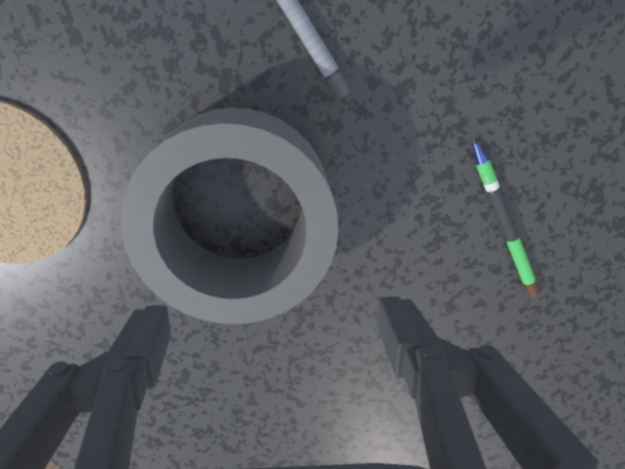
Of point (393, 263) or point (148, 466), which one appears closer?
point (393, 263)

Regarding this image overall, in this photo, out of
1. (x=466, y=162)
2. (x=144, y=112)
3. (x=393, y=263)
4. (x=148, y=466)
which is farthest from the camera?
(x=148, y=466)

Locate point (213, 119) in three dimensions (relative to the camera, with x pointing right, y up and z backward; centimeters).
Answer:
(-4.7, 5.5, -22.3)

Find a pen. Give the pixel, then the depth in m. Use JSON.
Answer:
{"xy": [505, 220], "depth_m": 0.284}

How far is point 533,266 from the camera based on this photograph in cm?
30.6

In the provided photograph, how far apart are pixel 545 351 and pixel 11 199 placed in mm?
356

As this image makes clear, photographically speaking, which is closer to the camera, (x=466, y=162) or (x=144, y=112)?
(x=144, y=112)

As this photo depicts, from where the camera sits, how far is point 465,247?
0.975ft

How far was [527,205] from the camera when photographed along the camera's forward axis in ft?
0.947

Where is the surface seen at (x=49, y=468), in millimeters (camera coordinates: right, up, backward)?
(-913, -811, -1572)

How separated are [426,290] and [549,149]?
10.9 centimetres

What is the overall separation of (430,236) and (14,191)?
0.807 ft

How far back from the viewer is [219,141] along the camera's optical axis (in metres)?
0.213

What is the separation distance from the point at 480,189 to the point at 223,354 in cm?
19.6

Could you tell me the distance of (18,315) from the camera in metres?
0.295

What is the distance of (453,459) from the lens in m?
0.095

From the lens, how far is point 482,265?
11.93 inches

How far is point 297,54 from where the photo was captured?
245 millimetres
